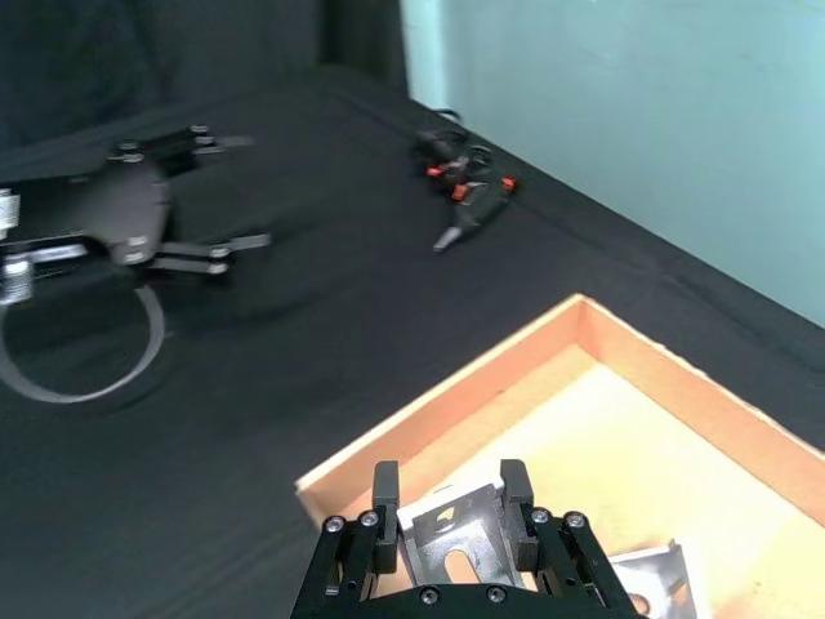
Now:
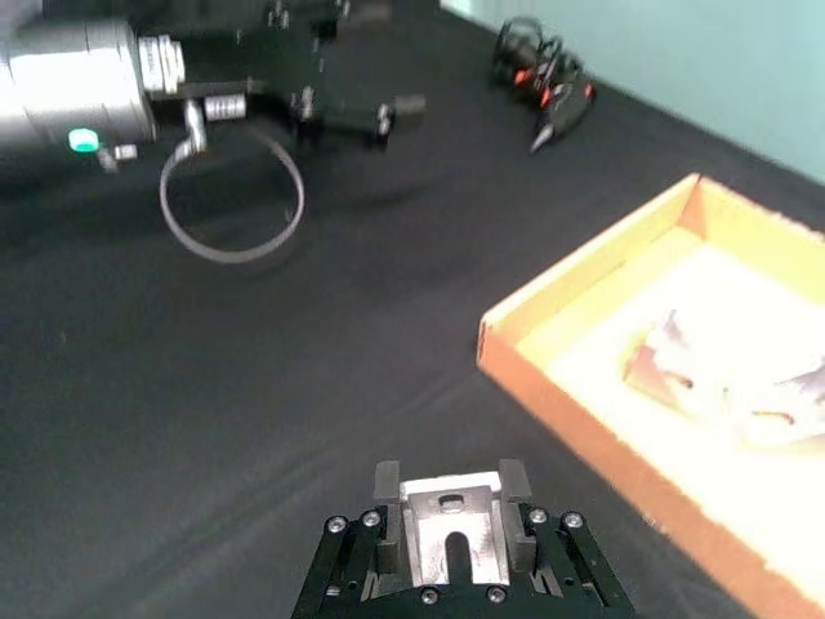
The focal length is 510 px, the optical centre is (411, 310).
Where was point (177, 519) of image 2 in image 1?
out of view
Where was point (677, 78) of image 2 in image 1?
[638, 146]
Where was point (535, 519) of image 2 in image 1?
on the gripper
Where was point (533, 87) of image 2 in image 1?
[446, 181]
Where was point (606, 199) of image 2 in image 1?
[504, 309]
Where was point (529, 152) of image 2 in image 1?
[434, 253]
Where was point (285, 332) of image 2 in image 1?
[126, 473]
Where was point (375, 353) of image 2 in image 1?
[212, 502]
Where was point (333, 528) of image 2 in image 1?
on the gripper
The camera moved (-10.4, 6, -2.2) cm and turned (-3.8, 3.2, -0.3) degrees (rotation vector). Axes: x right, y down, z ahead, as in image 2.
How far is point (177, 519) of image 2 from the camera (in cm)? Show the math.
In image 1: out of view, so can't triangulate
Depth ≈ 23.5 cm
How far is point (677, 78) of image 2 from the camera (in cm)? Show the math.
In image 1: (638, 146)
Lens distortion: small
Corrected for the turn = (638, 146) rotated by (3.8, -3.2, 0.3) degrees = (610, 113)
Disparity in x = 610 − 677 = -67 px
Pixels from centre = 610 − 411 = 199 px
Depth = (focal length × move right − pixels from centre × move ahead) ÷ disparity = (510 × (-10.4) − 199 × (-2.2)) ÷ (-67) = (-5304 − (-437.8)) ÷ (-67) = -4866.2 ÷ (-67) = 72.6 cm
